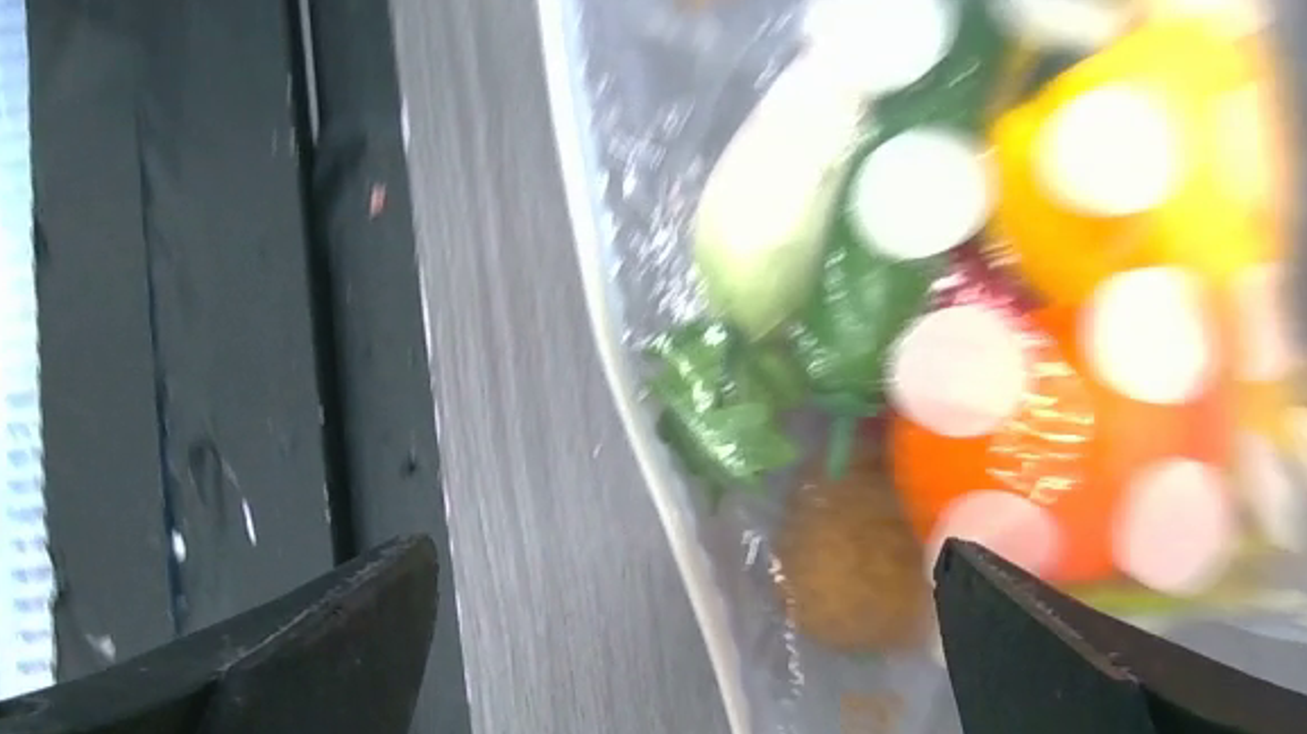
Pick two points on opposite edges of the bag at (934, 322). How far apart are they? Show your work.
Physical size ≈ 26.0 cm
Opposite edges: (615, 394), (1298, 241)
Apparent size = √((1298 - 615)² + (394 - 241)²) = 700 px
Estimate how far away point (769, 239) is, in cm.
21.3
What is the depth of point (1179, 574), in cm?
18.6
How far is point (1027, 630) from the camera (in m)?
0.11
